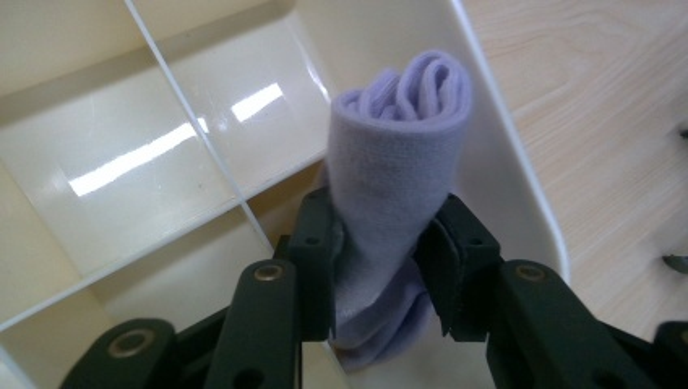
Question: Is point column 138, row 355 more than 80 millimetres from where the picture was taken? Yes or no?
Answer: No.

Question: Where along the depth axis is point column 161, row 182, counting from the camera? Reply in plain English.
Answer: Roughly 124 millimetres from the viewpoint.

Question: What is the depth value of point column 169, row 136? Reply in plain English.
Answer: Point column 169, row 136 sits about 125 millimetres away.

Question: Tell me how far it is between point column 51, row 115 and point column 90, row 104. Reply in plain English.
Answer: Estimated: 12 millimetres.

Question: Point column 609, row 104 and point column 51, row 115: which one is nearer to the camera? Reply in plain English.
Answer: Point column 51, row 115 is closer.

